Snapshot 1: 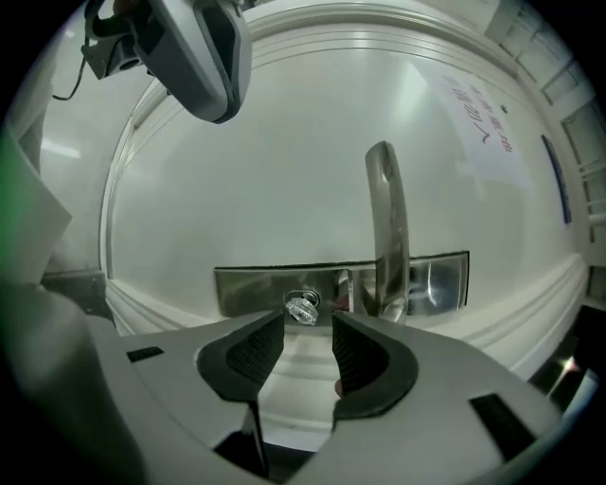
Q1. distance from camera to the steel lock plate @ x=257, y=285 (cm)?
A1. The steel lock plate @ x=257, y=285 is at a depth of 16.2cm.

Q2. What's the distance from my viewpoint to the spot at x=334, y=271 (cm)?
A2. The picture puts the spot at x=334, y=271 at a depth of 14.4cm.

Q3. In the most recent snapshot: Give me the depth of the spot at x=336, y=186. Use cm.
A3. The z-distance from the camera to the spot at x=336, y=186 is 15.4cm.

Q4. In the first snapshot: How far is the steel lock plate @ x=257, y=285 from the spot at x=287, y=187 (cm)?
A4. A straight line from the steel lock plate @ x=257, y=285 to the spot at x=287, y=187 would be 12.4cm long.

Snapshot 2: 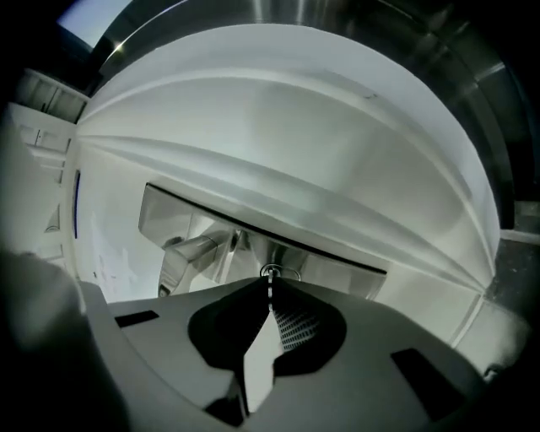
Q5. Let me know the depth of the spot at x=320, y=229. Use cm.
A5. Looking through the camera, the spot at x=320, y=229 is about 9.7cm away.

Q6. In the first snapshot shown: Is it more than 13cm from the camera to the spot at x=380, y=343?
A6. no

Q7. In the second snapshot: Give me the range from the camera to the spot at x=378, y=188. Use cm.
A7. Looking through the camera, the spot at x=378, y=188 is about 7.5cm away.

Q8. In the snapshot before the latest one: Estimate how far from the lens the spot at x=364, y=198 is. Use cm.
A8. Along the camera's viewing axis, the spot at x=364, y=198 is 14.8cm out.

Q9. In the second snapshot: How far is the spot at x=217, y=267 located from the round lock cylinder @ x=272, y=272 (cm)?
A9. The 3D distance between the spot at x=217, y=267 and the round lock cylinder @ x=272, y=272 comes to 5.9cm.

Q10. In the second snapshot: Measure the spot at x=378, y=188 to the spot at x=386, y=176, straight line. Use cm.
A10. The 3D distance between the spot at x=378, y=188 and the spot at x=386, y=176 comes to 1.1cm.

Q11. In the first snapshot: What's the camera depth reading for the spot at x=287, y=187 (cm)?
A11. Judging by eye, the spot at x=287, y=187 is 16.5cm from the camera.

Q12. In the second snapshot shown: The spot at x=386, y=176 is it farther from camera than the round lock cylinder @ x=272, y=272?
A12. no

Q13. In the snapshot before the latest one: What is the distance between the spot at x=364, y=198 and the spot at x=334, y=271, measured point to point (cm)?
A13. A straight line from the spot at x=364, y=198 to the spot at x=334, y=271 would be 8.6cm long.

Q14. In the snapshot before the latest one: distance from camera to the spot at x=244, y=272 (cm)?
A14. The spot at x=244, y=272 sits 16.7cm from the camera.

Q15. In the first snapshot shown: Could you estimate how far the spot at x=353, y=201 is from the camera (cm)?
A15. The spot at x=353, y=201 lies at roughly 15.0cm from the camera.

